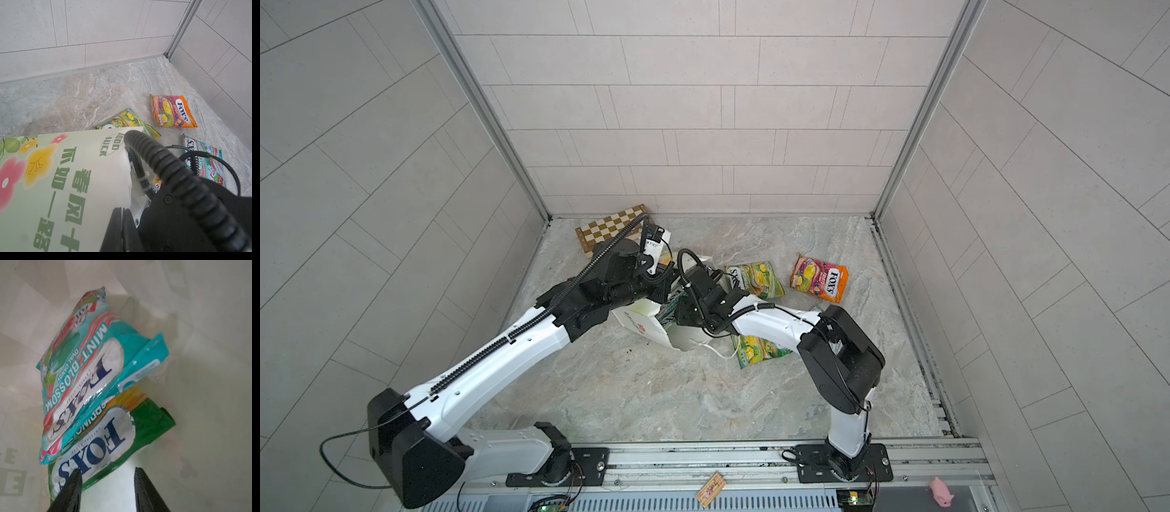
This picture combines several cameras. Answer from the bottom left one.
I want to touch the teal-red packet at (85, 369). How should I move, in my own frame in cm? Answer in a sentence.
The fingertips need to go 1.5 cm left, 5.5 cm up and 4.4 cm forward.
